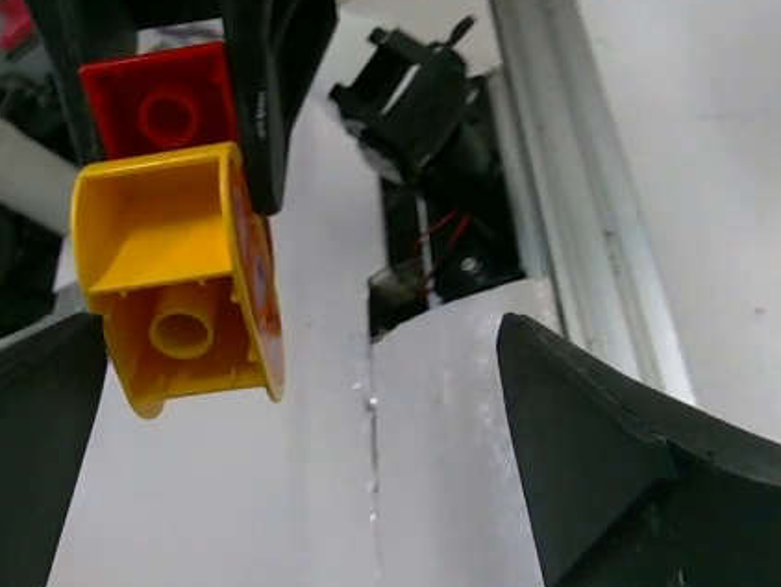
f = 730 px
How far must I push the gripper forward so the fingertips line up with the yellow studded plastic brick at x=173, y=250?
Around 7 millimeters forward.

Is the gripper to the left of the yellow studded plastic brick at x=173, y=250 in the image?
no

